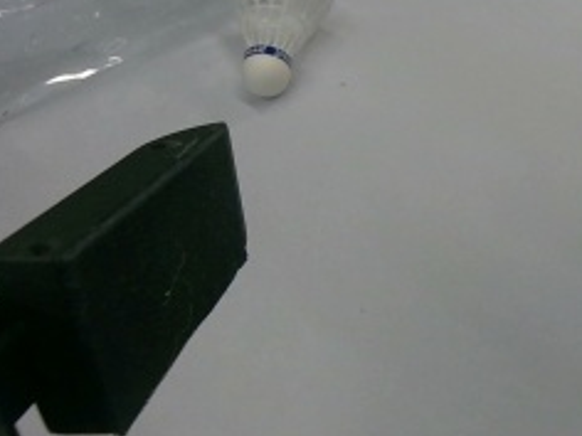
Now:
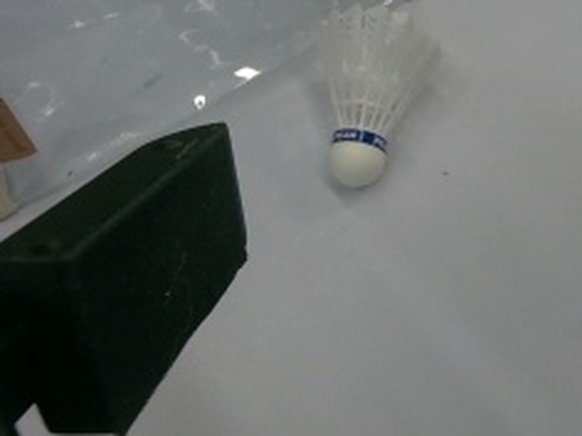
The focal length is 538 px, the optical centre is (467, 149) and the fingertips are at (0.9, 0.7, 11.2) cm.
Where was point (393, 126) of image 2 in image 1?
[296, 49]
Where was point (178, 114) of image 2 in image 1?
[103, 68]
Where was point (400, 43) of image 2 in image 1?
out of view
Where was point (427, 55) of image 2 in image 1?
out of view
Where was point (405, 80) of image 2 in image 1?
[304, 10]
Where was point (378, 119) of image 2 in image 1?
[282, 38]
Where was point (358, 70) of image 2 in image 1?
[261, 0]
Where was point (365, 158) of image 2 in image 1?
[271, 68]
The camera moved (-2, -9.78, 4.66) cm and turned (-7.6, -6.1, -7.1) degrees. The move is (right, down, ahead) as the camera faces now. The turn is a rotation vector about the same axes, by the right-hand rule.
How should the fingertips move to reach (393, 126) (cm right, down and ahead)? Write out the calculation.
In image 1: (296, 49)
Lens distortion: small
With the camera's turn undone = (296, 49) rotated by (7.6, 6.1, 7.1) degrees = (370, -41)
Shift in y = -41 − 126 = -167 px
Pixels from centre = -41 − 149 = -190 px
Depth = (focal length × move down − pixels from centre × move ahead) ÷ shift = (538 × (-9.78) − (-190) × 4.66) ÷ (-167) = (-5261.64 − (-885.4)) ÷ (-167) = -4376.24 ÷ (-167) = 26.2 cm
Right of the camera = (x − centre x) × depth ÷ focal length = (393 − 467) × 26.2 ÷ 538 = -3.6 cm
Down from the camera = (y − centre y) × depth ÷ focal length = (126 − 149) × 26.2 ÷ 538 = -1.1 cm
From the fingertips = (right, down, depth) − fingertips = (-3.6, -1.1, 26.2) − (0.9, 0.7, 11.2) = (-4.5, -1.8, 15.0) cm
Between the fingers? no
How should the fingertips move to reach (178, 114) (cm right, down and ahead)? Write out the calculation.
In image 1: (103, 68)
Lens distortion: small
With the camera's turn undone = (103, 68) rotated by (7.6, 6.1, 7.1) degrees = (187, -40)
Shift in y = -40 − 114 = -154 px
Pixels from centre = -40 − 149 = -189 px
Depth = (focal length × move down − pixels from centre × move ahead) ÷ shift = (538 × (-9.78) − (-189) × 4.66) ÷ (-154) = (-5261.64 − (-880.74)) ÷ (-154) = -4380.9 ÷ (-154) = 28.4 cm
Right of the camera ≈ -15.4 cm
Down from the camera ≈ -1.9 cm
From the fingertips = (right, down, depth) − fingertips = (-15.4, -1.9, 28.4) − (0.9, 0.7, 11.2) = (-16.3, -2.6, 17.2) cm
Between the fingers? no
